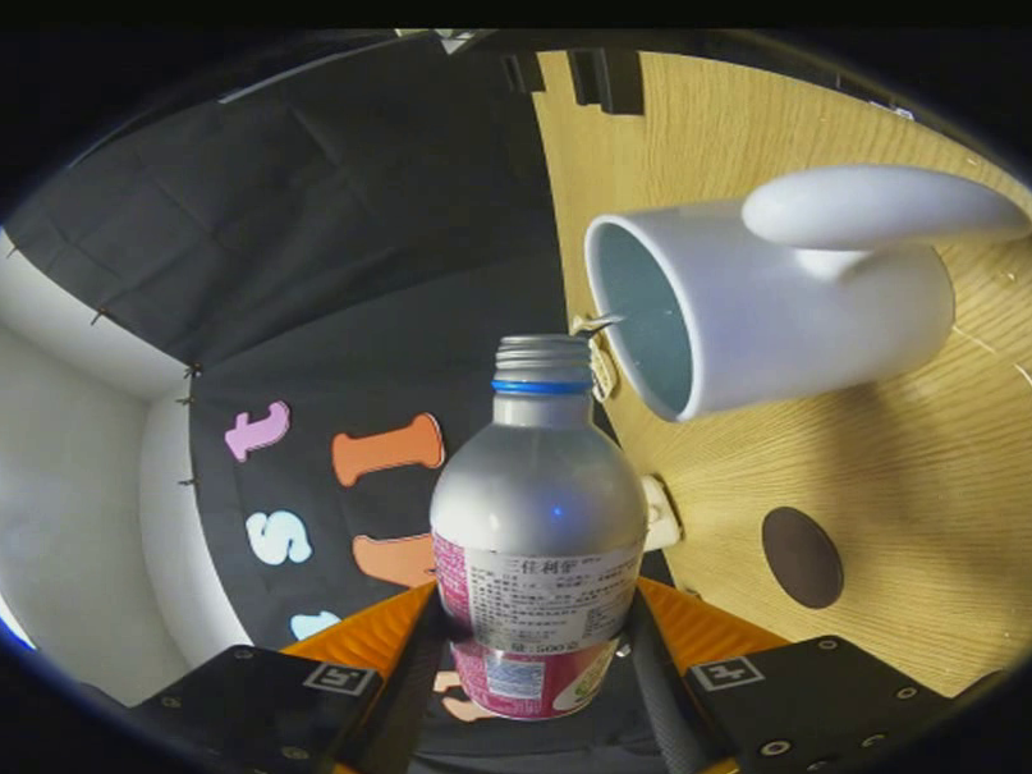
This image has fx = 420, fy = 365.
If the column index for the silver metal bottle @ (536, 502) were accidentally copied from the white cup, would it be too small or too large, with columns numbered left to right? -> Too large.
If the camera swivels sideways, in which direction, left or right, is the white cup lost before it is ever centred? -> Left.
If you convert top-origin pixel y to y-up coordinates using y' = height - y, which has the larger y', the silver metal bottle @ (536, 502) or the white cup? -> The white cup.
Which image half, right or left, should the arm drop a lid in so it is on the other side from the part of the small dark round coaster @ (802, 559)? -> Left.
